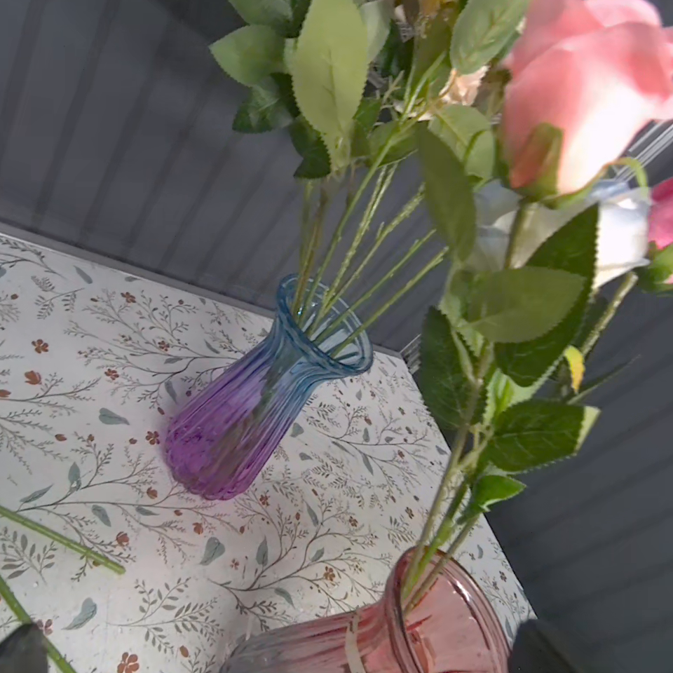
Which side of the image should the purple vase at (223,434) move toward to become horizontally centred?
right
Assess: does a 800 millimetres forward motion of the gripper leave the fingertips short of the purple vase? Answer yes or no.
no
